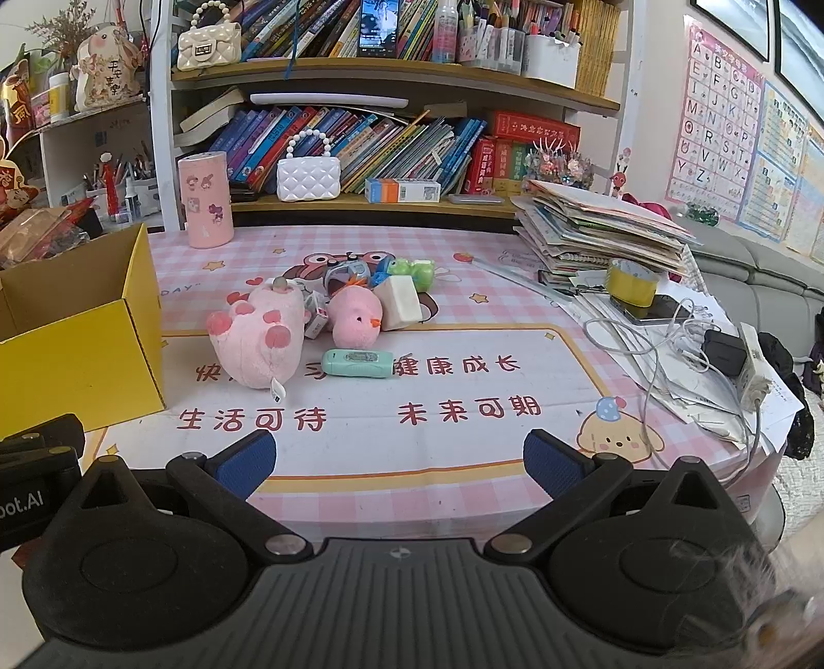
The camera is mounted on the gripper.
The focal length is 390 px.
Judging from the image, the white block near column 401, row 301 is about 2 inches long.
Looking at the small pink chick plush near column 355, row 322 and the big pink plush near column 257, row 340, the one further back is the small pink chick plush.
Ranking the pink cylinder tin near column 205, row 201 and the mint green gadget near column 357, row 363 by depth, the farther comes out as the pink cylinder tin.
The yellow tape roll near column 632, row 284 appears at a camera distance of 20 inches.
